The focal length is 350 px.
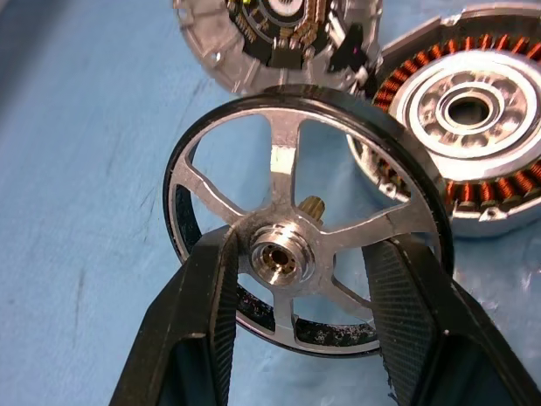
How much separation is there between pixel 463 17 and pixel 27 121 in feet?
1.23

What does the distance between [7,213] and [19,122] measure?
0.10 metres

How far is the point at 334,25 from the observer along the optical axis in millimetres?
146

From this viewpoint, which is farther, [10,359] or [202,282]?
[10,359]

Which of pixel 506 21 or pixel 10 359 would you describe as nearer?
pixel 506 21

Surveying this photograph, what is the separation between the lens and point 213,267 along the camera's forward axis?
0.251 ft

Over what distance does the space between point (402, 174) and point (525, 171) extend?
73 millimetres

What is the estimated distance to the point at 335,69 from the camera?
153mm

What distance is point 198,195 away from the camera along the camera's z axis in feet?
0.34

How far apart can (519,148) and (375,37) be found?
75mm

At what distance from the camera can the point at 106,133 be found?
0.27 metres

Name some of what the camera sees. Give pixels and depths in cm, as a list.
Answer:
- spoked rotor [293, 257]: 9.5 cm

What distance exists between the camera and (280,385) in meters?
0.15

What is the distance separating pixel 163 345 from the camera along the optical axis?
0.201 feet

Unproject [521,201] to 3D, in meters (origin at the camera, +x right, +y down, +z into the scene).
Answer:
(0.088, -0.001, 0.119)

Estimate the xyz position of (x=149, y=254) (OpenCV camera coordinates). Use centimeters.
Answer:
(-7.3, 3.2, 21.0)

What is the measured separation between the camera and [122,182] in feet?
0.80
